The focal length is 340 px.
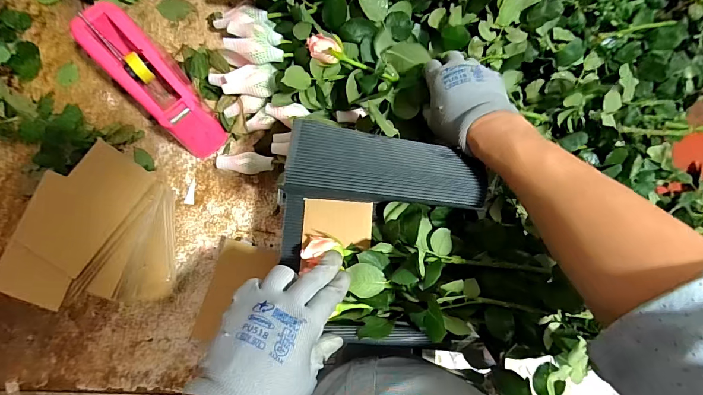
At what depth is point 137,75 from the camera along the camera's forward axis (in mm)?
434

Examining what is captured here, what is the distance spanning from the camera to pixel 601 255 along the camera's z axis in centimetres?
24.6

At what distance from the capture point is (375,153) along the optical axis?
1.186 ft

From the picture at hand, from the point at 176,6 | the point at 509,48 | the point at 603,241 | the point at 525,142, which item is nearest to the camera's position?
the point at 603,241

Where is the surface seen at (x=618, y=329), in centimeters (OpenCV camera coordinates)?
(17.9, 8.9, 22.8)

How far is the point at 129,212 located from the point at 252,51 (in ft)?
0.841

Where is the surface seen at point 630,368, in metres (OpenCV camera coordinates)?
(0.181, 0.111, 0.220)

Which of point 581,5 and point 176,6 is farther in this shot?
point 176,6

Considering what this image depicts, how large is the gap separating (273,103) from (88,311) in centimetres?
38.7

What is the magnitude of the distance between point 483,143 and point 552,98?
0.874 ft

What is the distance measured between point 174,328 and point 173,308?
28 mm

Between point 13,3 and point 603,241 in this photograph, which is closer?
point 603,241

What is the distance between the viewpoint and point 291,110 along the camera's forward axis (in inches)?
18.83

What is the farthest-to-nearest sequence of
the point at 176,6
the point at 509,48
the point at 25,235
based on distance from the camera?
1. the point at 176,6
2. the point at 509,48
3. the point at 25,235

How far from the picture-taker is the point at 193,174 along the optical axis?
51.0cm

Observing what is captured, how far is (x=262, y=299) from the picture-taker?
11.16 inches

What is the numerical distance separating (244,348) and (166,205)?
273 millimetres

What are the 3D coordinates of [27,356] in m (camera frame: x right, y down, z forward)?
(-0.433, 0.212, 0.454)

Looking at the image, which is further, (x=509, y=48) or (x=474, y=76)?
(x=509, y=48)

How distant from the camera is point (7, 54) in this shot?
498 mm

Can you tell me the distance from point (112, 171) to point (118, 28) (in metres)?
0.199

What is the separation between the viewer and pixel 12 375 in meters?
0.446

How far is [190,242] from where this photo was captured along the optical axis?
1.629ft
